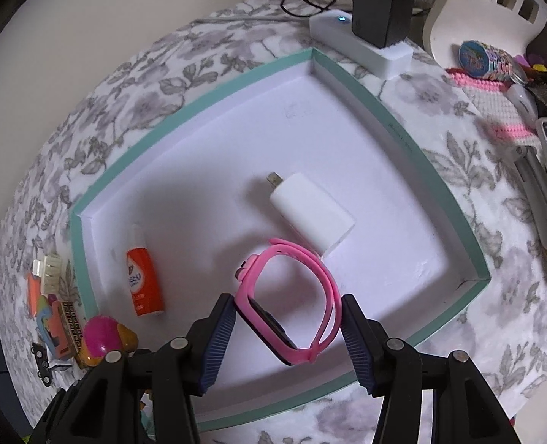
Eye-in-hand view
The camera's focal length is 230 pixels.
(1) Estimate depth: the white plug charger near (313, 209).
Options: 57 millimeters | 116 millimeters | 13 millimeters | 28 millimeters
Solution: 116 millimeters
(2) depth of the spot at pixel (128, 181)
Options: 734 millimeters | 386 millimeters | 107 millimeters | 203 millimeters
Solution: 203 millimeters
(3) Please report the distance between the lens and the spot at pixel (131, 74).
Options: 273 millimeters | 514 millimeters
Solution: 273 millimeters
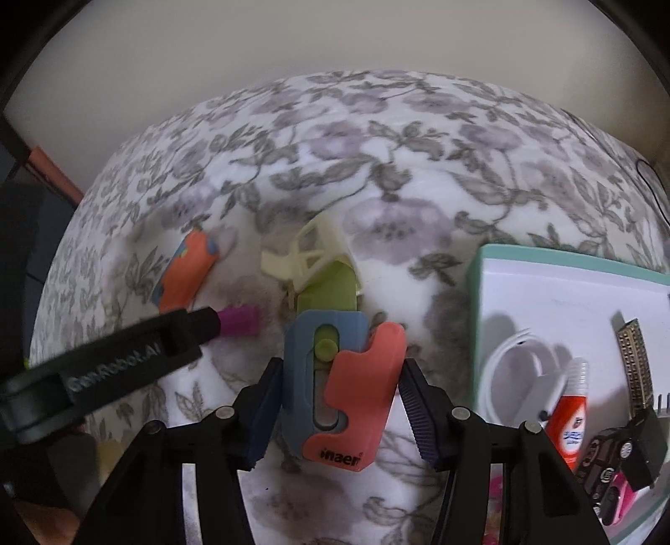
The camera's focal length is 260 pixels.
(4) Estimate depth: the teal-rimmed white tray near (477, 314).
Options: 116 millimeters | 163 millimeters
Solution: 116 millimeters
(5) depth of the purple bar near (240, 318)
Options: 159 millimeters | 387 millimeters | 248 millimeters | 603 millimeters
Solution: 159 millimeters
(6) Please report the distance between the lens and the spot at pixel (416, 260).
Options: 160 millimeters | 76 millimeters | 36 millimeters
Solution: 160 millimeters
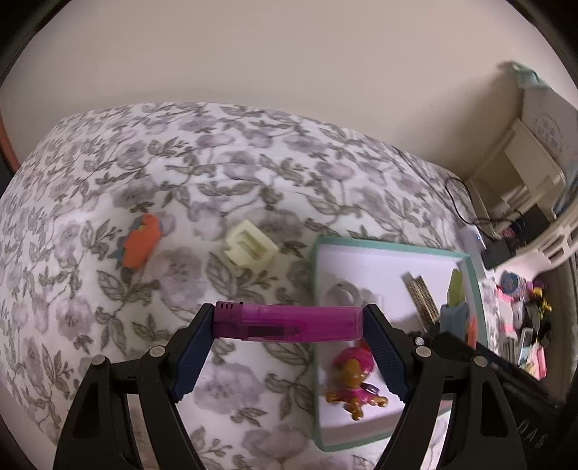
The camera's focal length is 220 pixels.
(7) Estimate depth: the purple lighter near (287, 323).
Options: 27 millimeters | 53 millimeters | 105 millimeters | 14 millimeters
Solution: 105 millimeters
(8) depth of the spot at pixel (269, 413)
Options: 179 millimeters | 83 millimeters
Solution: 179 millimeters
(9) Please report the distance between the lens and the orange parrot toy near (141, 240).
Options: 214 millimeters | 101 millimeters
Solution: 214 millimeters
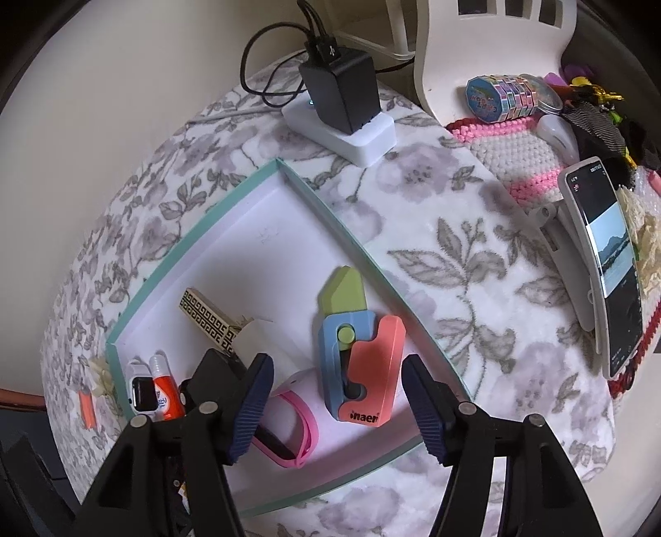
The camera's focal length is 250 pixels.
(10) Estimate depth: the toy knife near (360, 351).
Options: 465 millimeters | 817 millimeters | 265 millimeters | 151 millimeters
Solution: 151 millimeters
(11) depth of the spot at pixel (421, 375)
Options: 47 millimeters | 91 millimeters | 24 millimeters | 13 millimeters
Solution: 91 millimeters
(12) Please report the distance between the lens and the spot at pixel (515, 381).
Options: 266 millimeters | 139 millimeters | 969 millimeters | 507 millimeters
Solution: 139 millimeters
